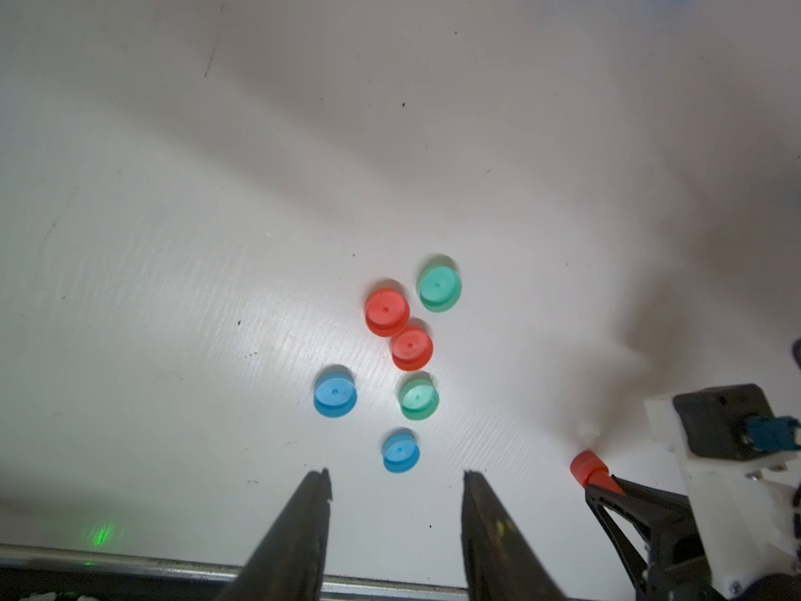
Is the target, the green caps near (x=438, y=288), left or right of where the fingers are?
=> right
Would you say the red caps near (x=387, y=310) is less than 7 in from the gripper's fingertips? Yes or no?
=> yes
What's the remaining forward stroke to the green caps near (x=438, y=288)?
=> approximately 0.120 m
